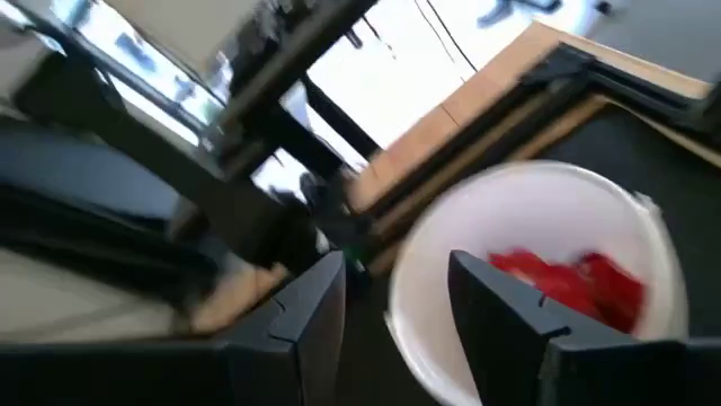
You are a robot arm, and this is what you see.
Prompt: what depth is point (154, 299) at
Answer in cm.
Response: 277 centimetres

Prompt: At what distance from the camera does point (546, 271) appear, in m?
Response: 0.23 metres

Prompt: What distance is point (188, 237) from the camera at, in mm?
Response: 877 millimetres

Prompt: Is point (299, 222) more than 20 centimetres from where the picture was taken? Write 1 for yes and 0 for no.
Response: 1

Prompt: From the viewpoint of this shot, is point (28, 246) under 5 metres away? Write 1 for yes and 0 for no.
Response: 1

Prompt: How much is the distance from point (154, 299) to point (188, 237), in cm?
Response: 233 centimetres

